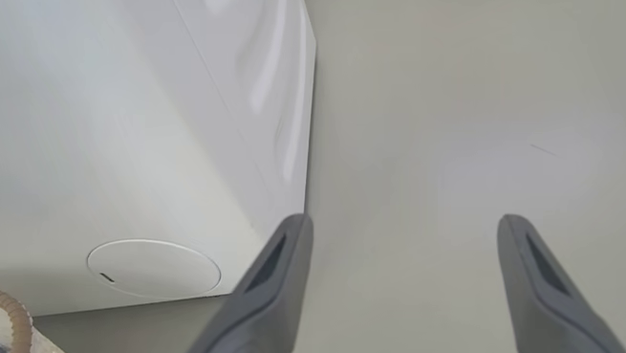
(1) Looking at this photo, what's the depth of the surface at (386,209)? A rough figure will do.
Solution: 0.49 m.
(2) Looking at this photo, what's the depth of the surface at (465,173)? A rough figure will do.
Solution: 0.49 m.
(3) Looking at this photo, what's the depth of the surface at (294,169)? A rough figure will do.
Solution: 0.48 m.
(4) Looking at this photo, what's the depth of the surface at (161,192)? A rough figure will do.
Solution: 0.34 m.
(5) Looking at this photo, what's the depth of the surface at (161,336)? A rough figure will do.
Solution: 0.47 m.
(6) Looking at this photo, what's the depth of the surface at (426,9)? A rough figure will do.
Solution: 0.70 m.
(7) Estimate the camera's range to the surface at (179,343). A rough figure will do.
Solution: 0.46 m.
